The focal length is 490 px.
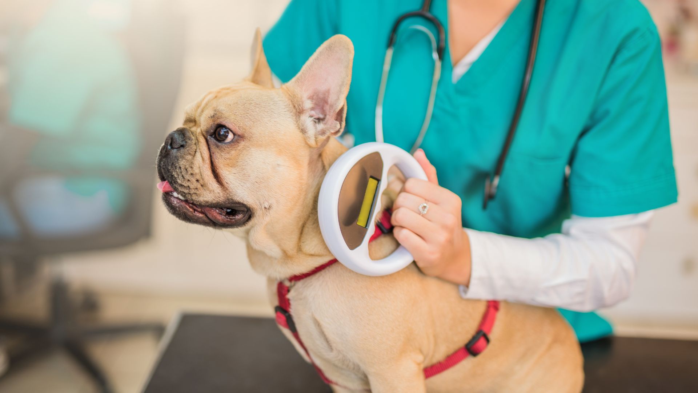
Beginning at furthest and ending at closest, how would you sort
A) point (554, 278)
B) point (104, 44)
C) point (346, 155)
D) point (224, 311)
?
point (224, 311) → point (104, 44) → point (554, 278) → point (346, 155)

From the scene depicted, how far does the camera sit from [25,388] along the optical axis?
178cm

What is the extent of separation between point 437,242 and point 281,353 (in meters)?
0.52

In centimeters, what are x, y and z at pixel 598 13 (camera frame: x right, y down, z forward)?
(40, -29, 79)

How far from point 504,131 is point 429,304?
33 cm

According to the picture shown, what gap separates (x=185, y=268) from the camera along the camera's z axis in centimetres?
239

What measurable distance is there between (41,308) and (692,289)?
2.97 m

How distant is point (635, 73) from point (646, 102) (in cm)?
5

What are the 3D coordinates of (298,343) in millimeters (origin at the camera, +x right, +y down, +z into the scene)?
(-77, 224, 750)

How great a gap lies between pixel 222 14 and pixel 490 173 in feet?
5.52

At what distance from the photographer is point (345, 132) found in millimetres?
1003

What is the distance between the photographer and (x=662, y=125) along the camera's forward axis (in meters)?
0.79

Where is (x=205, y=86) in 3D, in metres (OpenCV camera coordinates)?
(-0.64, -0.49, 2.18)

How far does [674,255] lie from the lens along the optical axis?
2201 millimetres

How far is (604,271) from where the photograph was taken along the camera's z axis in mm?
775

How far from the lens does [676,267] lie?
2.23m

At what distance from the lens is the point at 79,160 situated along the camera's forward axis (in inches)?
74.2

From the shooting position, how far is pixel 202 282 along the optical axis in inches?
94.3

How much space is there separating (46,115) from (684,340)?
6.97ft

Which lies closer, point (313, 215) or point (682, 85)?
point (313, 215)

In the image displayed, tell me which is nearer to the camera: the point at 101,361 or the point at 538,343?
the point at 538,343

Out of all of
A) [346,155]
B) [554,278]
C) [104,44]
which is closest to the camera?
[346,155]
